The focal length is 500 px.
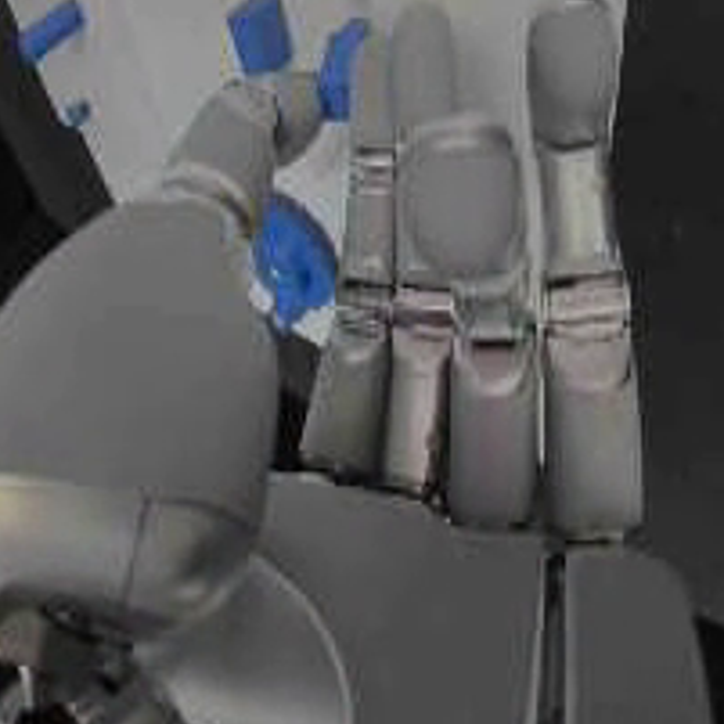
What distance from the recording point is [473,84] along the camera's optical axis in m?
0.137

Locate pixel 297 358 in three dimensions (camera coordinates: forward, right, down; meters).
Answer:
(0.363, -0.048, -0.002)

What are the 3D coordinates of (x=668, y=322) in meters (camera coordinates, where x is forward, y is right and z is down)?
(0.162, 0.112, -0.005)

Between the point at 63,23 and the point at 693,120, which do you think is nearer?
the point at 693,120

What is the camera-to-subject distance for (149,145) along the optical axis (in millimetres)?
261

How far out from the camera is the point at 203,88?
200 millimetres

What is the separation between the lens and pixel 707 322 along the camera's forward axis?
5.99 inches

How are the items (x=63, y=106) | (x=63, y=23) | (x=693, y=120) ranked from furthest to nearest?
(x=63, y=106) > (x=63, y=23) > (x=693, y=120)

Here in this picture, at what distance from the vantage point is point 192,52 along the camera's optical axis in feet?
0.618

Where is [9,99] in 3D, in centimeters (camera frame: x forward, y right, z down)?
(40.9, -39.4, -21.7)

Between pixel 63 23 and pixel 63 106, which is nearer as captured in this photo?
pixel 63 23

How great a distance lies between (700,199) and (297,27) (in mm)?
138

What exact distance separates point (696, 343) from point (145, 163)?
0.305m

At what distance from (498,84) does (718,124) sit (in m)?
0.065

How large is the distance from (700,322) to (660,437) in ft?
0.210

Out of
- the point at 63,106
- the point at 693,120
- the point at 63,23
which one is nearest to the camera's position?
the point at 693,120

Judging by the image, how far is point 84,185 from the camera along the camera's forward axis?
1.355ft

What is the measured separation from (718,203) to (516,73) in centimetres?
7.0

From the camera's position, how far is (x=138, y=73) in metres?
0.217

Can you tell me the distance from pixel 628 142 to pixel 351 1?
0.091m

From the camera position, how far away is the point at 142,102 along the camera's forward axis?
232 millimetres

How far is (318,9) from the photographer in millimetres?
136
